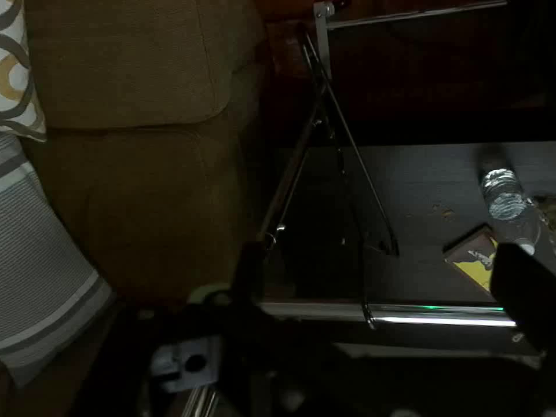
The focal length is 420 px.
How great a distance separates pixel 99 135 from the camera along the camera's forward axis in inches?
34.00

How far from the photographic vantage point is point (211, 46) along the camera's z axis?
756 millimetres

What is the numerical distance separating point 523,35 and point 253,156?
2.111ft

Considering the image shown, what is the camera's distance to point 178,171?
859mm

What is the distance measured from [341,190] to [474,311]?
45.7cm

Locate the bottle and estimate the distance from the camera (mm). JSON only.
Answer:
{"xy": [504, 198], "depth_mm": 715}

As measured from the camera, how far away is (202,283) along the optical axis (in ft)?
3.443

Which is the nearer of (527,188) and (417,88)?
(527,188)

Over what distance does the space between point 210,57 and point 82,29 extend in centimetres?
20.9

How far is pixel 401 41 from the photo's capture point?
1043 mm

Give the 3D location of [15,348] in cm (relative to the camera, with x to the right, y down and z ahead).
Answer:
(-61.4, 32.8, 102.3)

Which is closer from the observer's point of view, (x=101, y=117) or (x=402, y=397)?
(x=402, y=397)

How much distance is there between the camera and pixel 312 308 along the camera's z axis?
1.408 ft

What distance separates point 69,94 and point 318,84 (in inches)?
20.77

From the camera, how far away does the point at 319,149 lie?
0.784 m

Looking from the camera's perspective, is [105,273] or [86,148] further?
[105,273]

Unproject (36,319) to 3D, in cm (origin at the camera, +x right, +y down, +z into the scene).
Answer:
(-56.4, 26.2, 102.1)

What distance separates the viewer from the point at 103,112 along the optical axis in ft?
2.667
